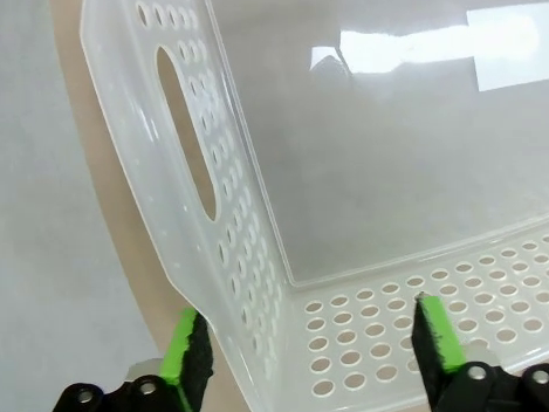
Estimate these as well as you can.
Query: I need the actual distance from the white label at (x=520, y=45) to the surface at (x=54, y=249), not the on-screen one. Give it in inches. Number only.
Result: 49.0
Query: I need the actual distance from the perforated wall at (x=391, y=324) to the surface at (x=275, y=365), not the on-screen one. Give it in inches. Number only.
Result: 2.0
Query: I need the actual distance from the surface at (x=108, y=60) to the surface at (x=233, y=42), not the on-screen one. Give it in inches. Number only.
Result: 3.0
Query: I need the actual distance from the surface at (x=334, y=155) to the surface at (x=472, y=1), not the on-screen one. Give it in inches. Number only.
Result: 3.5
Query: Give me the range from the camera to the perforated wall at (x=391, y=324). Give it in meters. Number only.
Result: 0.165
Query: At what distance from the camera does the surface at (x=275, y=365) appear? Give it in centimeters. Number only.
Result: 15.4
